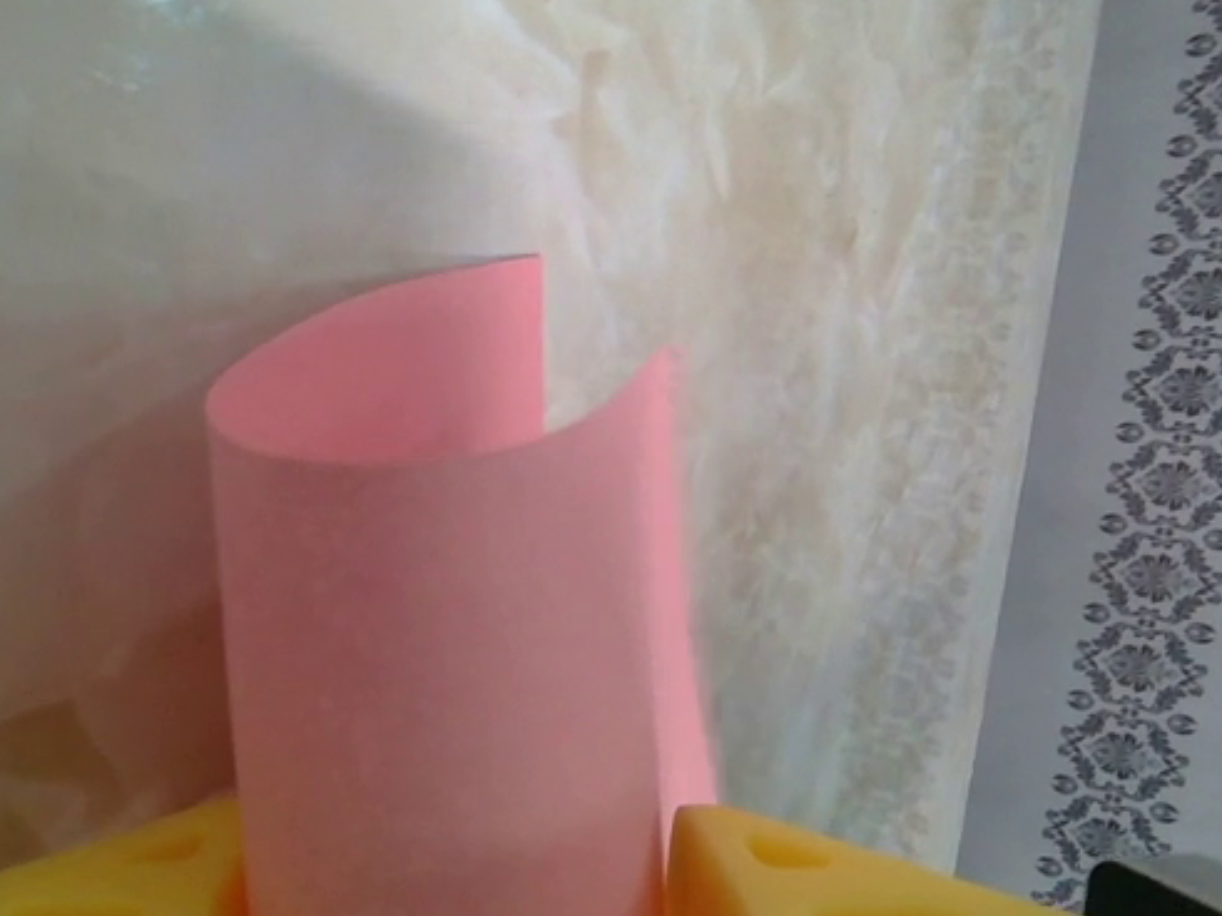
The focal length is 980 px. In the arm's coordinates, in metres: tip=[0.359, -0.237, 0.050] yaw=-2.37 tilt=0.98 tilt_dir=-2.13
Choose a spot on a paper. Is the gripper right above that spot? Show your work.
Paper: pixel (439, 683)
Spot straight below the gripper: (480, 848)
Gap right in the image ≈ -0.016 m
Gap up in the image ≈ 0.027 m
Image right, in the arm's axes = (cos(yaw), sin(yaw)) = (cos(-2.37), sin(-2.37)) = (-0.717, -0.697)
Image up, in the arm's axes = (-sin(yaw), cos(yaw)) = (0.697, -0.717)
Move = gap right × image right + gap up × image up = -0.016 × (-0.717, -0.697) + 0.027 × (0.697, -0.717) = (0.030, -0.008) m
Target = tip + move = (0.359, -0.237) + (0.030, -0.008) = (0.389, -0.245) m
Distance to move = √(0.030² + (-0.008)²) = 0.031 m
Lined up (within 0.02 m)? 0.031 ≥ 0.02, so no
